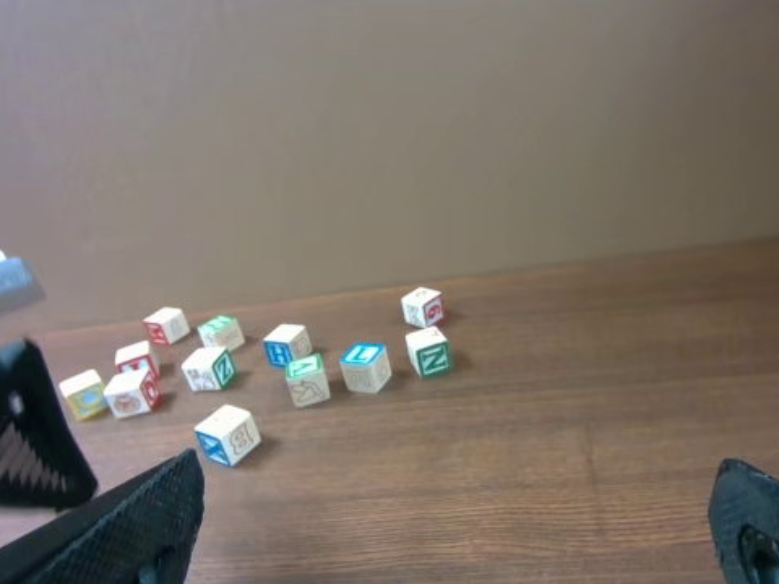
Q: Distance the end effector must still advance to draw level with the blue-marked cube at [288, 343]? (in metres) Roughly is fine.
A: I'd say 0.35 m.
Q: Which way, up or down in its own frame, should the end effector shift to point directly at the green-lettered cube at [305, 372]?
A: It's down in the gripper's frame.
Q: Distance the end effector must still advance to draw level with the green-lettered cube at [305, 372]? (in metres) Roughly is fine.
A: I'd say 0.30 m.
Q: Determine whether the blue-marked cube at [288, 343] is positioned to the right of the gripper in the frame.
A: nope
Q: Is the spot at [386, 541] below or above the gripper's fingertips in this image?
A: In the image, the spot at [386, 541] is below the gripper's fingertips.
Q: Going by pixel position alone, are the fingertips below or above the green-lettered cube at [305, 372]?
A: The fingertips appear below the green-lettered cube at [305, 372] in the picture.
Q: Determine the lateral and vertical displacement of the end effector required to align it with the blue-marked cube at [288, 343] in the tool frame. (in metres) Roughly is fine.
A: Move 0.16 m left and 0.18 m down.
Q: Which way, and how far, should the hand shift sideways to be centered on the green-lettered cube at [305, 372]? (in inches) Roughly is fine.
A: Approximately 5 in left.
